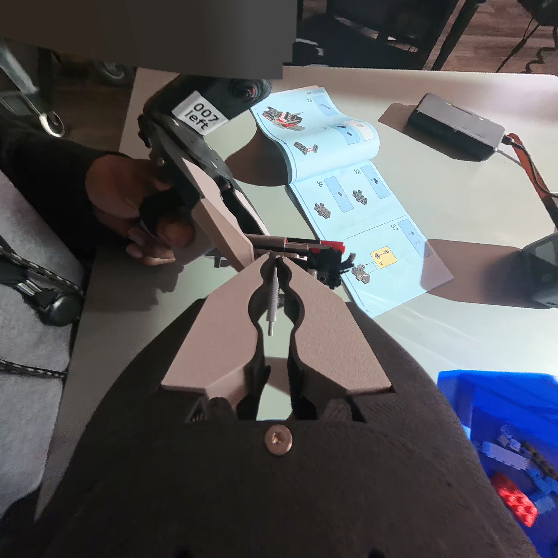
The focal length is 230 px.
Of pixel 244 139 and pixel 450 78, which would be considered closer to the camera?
pixel 244 139

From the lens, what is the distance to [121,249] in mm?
265

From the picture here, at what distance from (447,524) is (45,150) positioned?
0.331 meters

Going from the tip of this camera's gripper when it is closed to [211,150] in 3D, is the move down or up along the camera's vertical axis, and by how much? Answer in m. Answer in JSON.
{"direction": "up", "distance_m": 0.108}

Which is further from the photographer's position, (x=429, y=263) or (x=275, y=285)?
(x=429, y=263)

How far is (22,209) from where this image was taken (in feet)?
0.647

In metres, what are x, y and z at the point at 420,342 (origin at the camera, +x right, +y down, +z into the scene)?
(0.151, 0.068, 0.249)

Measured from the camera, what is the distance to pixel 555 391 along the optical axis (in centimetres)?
14.9

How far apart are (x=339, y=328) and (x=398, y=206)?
28.7 cm

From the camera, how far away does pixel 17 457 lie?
0.168 metres

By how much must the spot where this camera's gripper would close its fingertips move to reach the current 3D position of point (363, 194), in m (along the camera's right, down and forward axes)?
(0.115, -0.098, 0.160)

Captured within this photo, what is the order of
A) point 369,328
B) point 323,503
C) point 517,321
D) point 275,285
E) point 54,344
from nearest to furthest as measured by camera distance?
point 323,503, point 369,328, point 275,285, point 54,344, point 517,321

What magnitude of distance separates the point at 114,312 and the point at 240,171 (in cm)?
22.7

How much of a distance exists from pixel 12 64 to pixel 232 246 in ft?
5.821

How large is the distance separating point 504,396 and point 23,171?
45.4 cm

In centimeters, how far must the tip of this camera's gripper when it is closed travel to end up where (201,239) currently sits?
5.8

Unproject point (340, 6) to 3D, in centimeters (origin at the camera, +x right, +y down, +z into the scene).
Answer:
(25.5, -113.3, 97.4)

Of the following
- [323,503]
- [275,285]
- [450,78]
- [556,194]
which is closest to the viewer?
[323,503]

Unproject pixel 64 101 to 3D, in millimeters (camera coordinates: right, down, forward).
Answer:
(-1302, -1075, 1418)

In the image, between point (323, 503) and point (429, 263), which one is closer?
point (323, 503)

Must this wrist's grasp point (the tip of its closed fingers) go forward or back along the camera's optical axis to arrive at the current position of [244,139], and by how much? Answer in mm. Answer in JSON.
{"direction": "forward", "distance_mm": 182}

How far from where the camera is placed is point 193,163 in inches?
7.20

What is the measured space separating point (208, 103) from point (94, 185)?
113 mm

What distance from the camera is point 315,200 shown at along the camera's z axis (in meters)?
0.303

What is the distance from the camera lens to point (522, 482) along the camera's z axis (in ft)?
0.684

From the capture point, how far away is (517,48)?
2.559ft

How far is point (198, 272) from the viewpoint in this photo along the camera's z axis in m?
0.261
